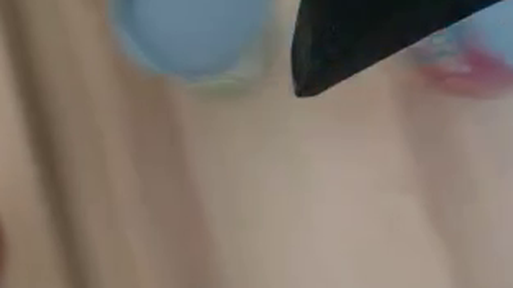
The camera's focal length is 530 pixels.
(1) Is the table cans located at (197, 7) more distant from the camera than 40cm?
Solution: No
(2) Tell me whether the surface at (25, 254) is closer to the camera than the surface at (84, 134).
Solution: Yes
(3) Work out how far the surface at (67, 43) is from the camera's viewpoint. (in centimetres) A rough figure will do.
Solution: Approximately 29cm
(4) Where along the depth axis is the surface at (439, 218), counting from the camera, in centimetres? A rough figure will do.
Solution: Approximately 28cm
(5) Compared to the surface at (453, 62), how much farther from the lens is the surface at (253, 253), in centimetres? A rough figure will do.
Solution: Approximately 5cm
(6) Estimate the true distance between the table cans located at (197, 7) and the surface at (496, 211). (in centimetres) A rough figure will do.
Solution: Approximately 17cm
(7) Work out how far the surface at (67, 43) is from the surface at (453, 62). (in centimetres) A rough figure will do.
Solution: Approximately 19cm
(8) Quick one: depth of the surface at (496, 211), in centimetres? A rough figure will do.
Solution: Approximately 27cm
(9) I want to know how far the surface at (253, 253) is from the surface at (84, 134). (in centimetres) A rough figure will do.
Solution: Approximately 11cm
